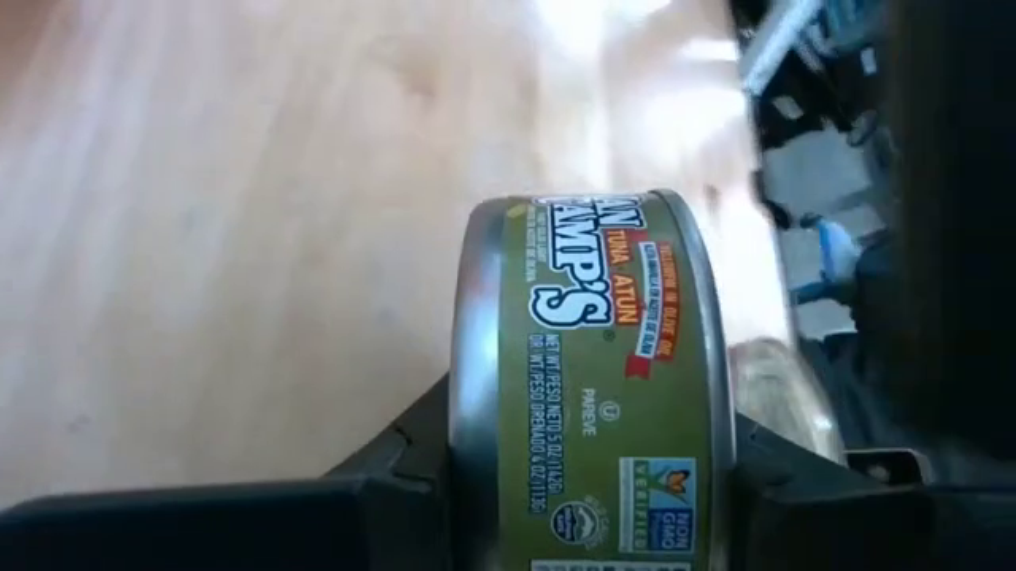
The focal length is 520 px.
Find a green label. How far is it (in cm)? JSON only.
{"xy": [586, 351], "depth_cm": 6.0}
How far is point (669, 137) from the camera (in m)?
0.288
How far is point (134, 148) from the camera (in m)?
0.108
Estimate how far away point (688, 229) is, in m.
0.073
